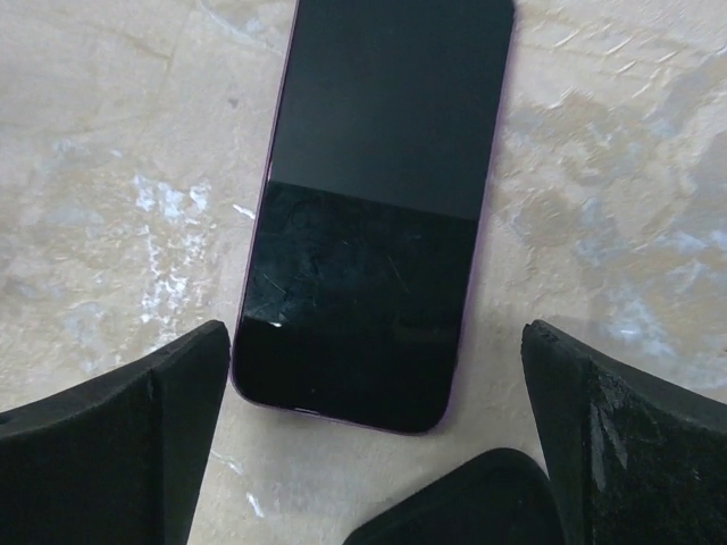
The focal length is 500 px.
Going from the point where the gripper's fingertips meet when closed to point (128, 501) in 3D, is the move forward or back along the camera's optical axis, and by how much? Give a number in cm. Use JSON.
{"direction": "back", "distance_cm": 5.9}

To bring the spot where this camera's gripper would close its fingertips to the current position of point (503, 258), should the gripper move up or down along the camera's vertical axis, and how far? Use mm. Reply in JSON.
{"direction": "up", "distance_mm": 22}

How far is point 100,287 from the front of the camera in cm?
17.6

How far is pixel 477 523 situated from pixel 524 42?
0.156m

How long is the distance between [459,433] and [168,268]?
113 mm

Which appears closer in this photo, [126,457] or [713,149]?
[126,457]

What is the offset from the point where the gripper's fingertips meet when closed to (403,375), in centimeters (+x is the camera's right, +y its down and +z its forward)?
(0.9, 1.5, 0.7)

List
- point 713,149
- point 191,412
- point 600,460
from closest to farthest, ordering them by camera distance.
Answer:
point 600,460, point 191,412, point 713,149

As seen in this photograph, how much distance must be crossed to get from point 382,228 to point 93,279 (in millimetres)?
104

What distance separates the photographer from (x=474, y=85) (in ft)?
0.515

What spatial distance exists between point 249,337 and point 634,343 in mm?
124

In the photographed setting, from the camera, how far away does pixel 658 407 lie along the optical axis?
81 mm

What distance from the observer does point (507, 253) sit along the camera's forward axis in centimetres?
15.8

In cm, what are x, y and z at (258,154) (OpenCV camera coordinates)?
(-3.6, -4.0, 17.0)

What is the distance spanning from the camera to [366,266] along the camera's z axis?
158mm

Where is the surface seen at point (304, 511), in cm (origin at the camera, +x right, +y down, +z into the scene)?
(-1.9, 8.0, 16.4)

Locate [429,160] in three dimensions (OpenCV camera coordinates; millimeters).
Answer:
(21, -36, 157)

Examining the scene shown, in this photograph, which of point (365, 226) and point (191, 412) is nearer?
point (191, 412)

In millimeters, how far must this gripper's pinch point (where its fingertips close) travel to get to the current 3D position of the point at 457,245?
37

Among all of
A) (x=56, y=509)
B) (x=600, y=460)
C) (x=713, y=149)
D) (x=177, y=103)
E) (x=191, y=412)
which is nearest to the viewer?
(x=56, y=509)

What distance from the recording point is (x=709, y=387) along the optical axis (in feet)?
0.489

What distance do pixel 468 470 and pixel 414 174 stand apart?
9.6cm

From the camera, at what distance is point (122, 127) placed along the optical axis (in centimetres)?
17.7

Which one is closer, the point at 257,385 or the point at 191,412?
the point at 191,412

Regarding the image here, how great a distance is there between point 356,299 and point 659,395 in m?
0.092

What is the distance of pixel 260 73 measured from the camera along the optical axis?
0.561 feet

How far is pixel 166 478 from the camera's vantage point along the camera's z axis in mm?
106
